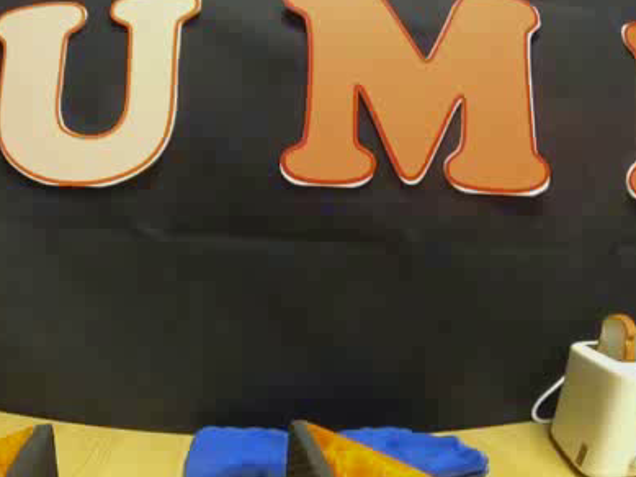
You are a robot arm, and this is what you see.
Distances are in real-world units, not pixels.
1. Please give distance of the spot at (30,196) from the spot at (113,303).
20.6 cm
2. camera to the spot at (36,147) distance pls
63.2 cm
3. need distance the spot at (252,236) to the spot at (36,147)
33.1 cm
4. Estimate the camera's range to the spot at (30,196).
63.2 cm
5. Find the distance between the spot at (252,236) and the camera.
66.8 cm
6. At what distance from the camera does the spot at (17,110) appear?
62.8 cm
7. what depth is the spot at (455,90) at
70.2 cm
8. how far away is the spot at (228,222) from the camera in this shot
66.4 cm
